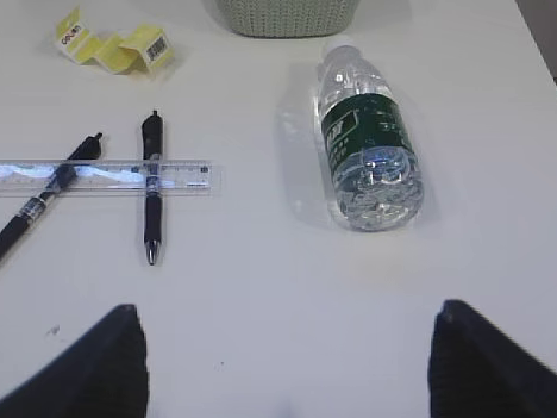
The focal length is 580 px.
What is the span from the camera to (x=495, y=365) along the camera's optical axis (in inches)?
3.54

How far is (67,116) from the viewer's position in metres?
0.482

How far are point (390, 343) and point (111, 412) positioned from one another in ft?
0.945

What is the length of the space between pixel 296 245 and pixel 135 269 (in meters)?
0.110

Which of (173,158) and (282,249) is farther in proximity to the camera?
(173,158)

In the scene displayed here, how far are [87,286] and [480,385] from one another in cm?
33.0

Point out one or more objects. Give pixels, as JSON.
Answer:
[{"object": "water bottle", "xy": [367, 148]}]

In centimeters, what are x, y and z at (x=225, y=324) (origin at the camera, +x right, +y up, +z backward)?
(-3.3, -7.2, -36.9)

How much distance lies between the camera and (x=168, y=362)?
1.159 feet

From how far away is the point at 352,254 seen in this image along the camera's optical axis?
405 millimetres

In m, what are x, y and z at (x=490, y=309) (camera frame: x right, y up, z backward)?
(0.139, -0.065, -0.382)

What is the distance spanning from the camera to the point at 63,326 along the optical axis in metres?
0.366

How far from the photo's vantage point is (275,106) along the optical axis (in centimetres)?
49.7

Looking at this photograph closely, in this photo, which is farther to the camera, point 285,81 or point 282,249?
point 285,81

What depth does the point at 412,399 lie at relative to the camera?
34.3cm

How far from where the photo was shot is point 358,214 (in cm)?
39.9

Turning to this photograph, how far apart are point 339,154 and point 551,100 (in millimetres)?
235

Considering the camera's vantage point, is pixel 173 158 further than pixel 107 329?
Yes
